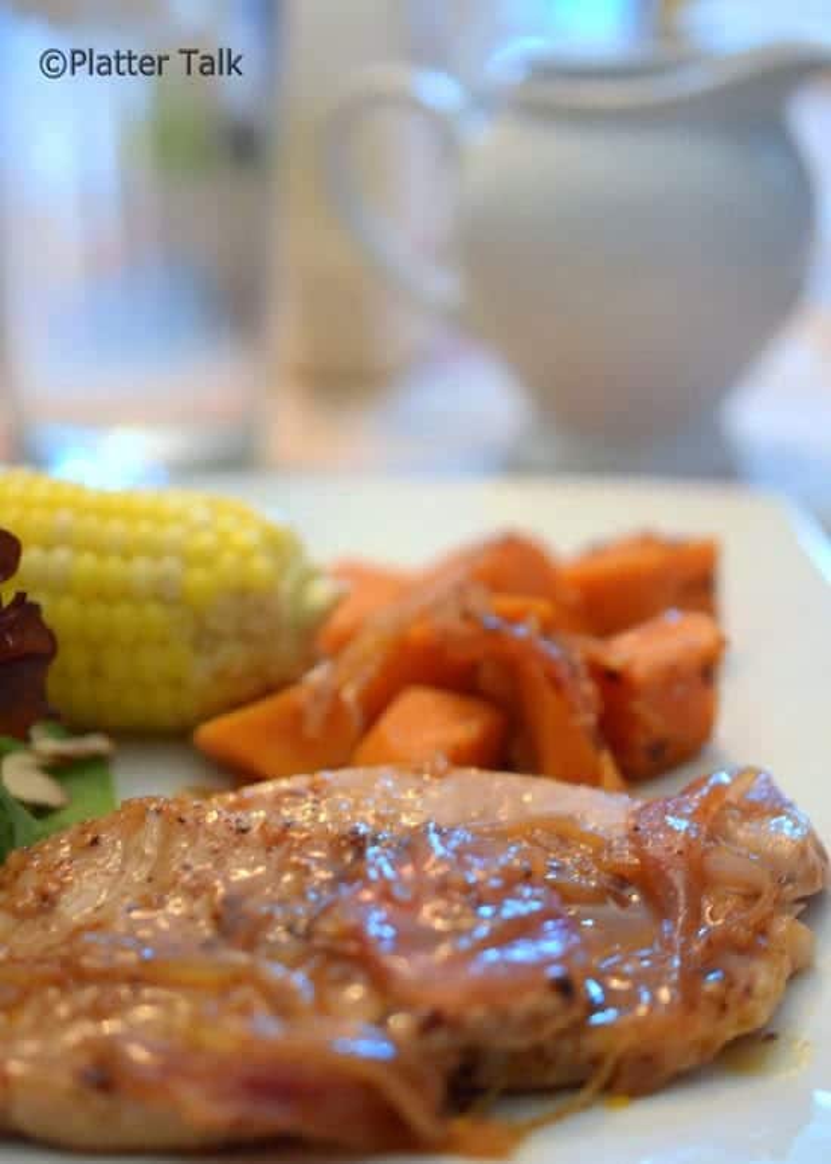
Side to side, the width of the pitcher handle at [348, 195] is about 3.5 cm.
A ruler laid along the pitcher handle at [348, 195] would read about 6.5 cm.
In real life, the roasted sweet potato at [333, 700] is about 4.6 cm long.
The sliced almond at [68, 746] lies at roughly 35.8 cm from the camera.
